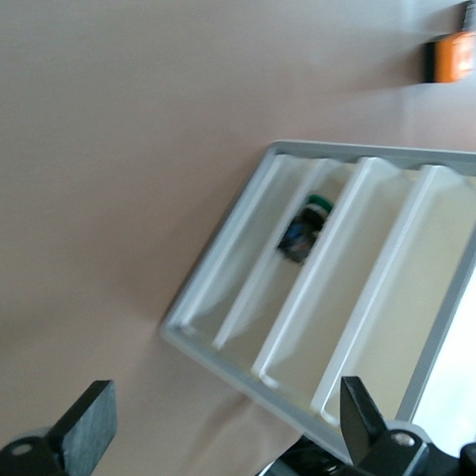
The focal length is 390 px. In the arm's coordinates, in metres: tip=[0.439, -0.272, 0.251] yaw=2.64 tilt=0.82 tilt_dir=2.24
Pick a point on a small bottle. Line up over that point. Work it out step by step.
Small bottle: at (304, 229)
Spot straight below the gripper: (33, 239)
Offset right in the image ≈ 0.255 m
Offset up in the image ≈ -0.033 m (as if seen from straight overhead; perspective puts the point's pixel above the landing spot)
Image right, in the arm's axes = (cos(yaw), sin(yaw)) = (cos(2.64), sin(2.64)) = (-0.877, 0.481)
Image up, in the arm's axes = (-sin(yaw), cos(yaw)) = (-0.481, -0.877)
Move = offset right × image right + offset up × image up = 0.255 × (-0.877, 0.481) + (-0.033) × (-0.481, -0.877) = (-0.208, 0.152) m
Goal = tip + move = (0.439, -0.272) + (-0.208, 0.152) = (0.231, -0.120) m
Distance to move = √((-0.208)² + 0.152²) = 0.258 m
Lined up before the move (within 0.02 m)? 0.258 ≥ 0.02, so no
